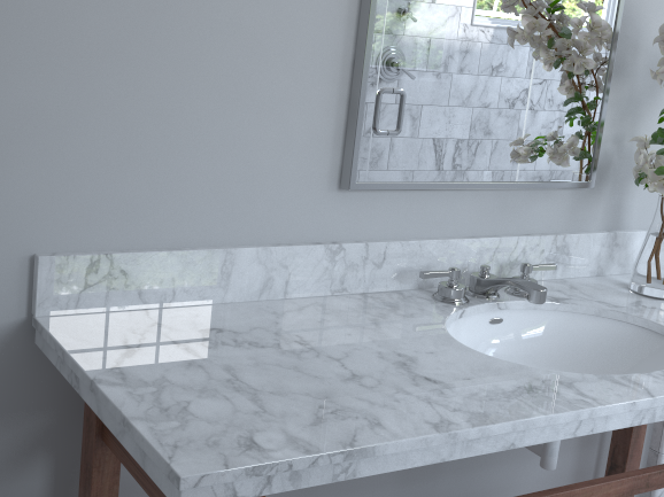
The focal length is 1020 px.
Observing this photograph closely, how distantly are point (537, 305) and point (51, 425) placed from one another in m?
1.04

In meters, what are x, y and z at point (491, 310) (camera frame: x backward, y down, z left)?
(-2.18, 0.13, -0.34)

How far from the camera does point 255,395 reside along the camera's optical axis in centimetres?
154

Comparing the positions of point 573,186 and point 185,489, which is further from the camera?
point 573,186

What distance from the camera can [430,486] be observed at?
2413 mm

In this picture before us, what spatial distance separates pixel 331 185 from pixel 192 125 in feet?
1.10

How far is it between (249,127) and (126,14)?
321mm

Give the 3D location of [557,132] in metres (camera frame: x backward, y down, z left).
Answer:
(-2.30, -0.26, -0.51)

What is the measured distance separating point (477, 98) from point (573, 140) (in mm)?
315

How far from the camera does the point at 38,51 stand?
1658 mm

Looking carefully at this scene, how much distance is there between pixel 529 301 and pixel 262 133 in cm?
64

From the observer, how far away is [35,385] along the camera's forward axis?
181 centimetres

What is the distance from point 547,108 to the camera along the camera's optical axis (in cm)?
226

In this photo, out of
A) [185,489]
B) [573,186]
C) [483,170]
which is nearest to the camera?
[185,489]

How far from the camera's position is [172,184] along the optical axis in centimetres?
185

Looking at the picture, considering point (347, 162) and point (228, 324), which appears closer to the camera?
point (228, 324)

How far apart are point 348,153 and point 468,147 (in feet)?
0.98

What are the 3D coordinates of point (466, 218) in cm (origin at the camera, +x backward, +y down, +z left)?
(-226, -7, -30)

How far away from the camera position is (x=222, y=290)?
1.95 metres

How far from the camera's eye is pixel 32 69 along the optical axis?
1.66 m

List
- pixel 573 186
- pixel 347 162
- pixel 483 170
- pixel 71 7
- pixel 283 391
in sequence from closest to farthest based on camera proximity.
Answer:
pixel 283 391 → pixel 71 7 → pixel 347 162 → pixel 483 170 → pixel 573 186

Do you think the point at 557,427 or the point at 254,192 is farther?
the point at 254,192

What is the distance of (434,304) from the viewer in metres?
2.11
